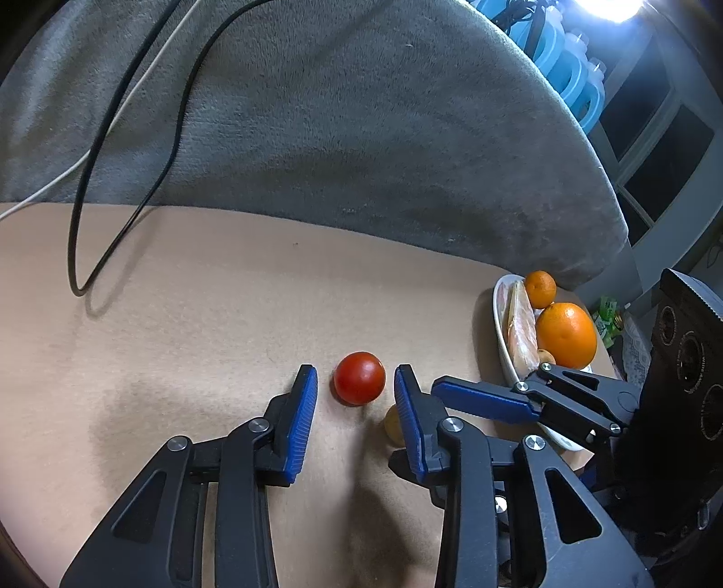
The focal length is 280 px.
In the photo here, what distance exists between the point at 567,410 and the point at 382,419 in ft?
0.315

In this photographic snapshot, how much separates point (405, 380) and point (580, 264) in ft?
1.343

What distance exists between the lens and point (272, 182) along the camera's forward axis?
0.518 ft

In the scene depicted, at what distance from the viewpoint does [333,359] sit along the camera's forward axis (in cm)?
14.0

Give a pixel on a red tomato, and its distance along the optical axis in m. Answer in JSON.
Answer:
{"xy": [359, 378], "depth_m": 0.120}

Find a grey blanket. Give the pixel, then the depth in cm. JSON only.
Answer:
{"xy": [362, 136], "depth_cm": 14.3}

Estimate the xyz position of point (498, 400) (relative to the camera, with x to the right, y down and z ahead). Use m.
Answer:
(0.071, 0.050, 0.119)

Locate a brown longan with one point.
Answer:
(392, 425)

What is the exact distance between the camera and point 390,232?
22.0cm

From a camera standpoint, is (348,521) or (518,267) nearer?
(348,521)

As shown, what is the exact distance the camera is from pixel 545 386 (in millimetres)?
119

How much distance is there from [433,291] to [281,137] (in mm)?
155

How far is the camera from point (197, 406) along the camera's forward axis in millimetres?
96

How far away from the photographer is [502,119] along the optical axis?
0.139 metres

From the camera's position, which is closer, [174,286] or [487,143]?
[174,286]

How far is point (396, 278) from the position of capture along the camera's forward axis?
0.201 m

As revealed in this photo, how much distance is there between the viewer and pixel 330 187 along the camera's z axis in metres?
0.172

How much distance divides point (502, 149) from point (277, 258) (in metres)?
0.175

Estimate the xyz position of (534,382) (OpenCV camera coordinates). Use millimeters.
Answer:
(97, 45, 123)

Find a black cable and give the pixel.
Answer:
(74, 232)

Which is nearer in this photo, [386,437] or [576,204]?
[386,437]
